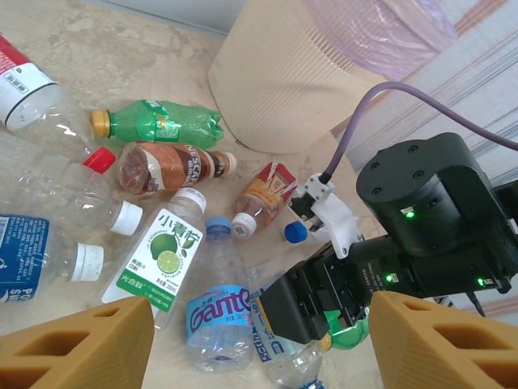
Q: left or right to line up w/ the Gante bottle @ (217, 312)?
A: That's left.
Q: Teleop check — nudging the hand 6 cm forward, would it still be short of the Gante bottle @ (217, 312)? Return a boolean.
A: True
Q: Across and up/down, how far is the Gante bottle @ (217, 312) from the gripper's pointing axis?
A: Shift 3.6 cm left and 14.8 cm down.
